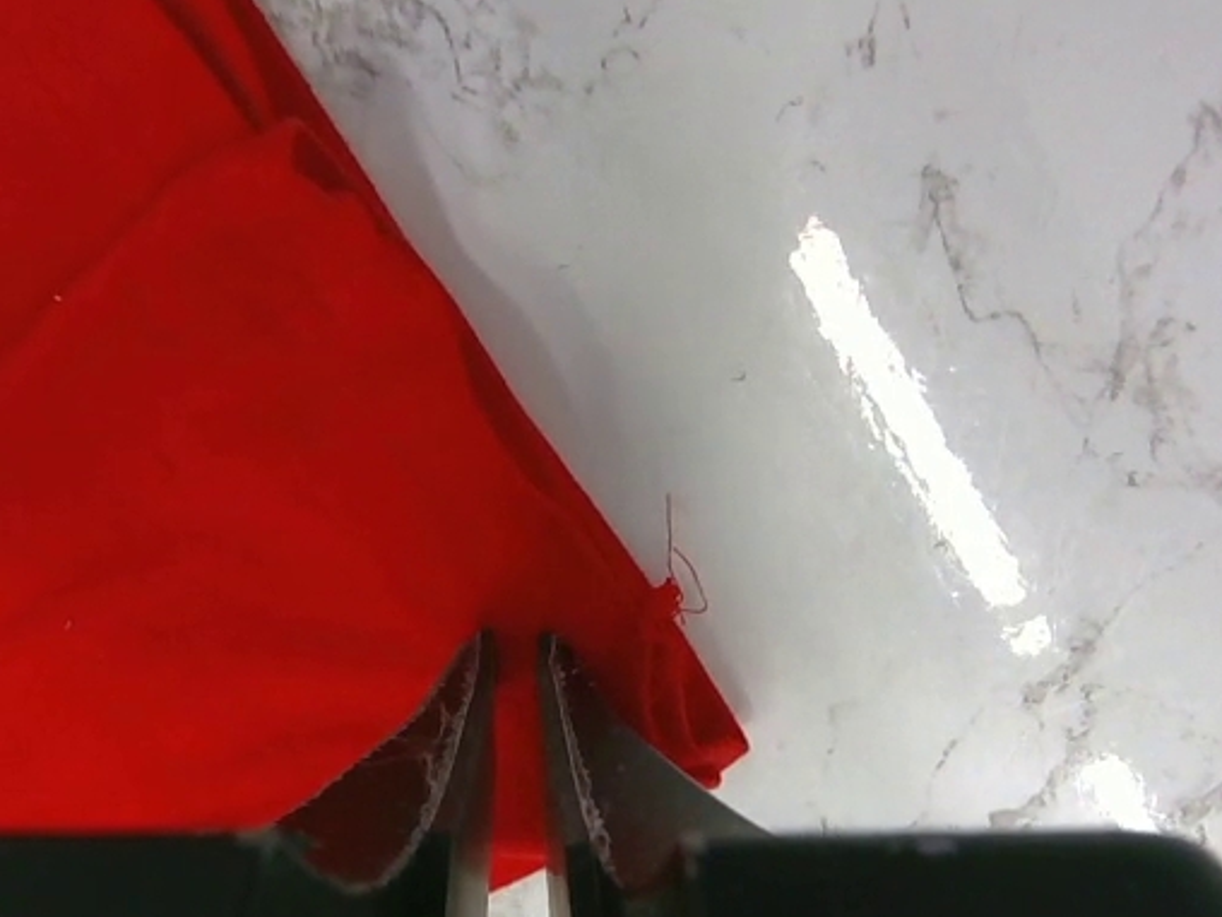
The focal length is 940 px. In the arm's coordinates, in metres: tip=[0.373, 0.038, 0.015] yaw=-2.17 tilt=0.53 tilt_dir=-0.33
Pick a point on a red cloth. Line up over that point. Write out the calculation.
Red cloth: at (155, 480)
Going straight down, the gripper lands at: (515, 663)
Error right in the image ~ -0.055 m
Error up in the image ~ 0.029 m
Image right, in the arm's axes = (cos(yaw), sin(yaw)) = (cos(-2.17), sin(-2.17)) = (-0.564, -0.826)
Image up, in the arm's axes = (-sin(yaw), cos(yaw)) = (0.826, -0.564)
Move = error right * image right + error up * image up = -0.055 * (-0.564, -0.826) + 0.029 * (0.826, -0.564) = (0.055, 0.029) m
Target = tip + move = (0.373, 0.038) + (0.055, 0.029) = (0.428, 0.067) m
Length of the move = sqrt(0.055**2 + 0.029**2) = 0.062 m
Lined up before the move (within 0.02 m)? 0.062 >= 0.02, so no
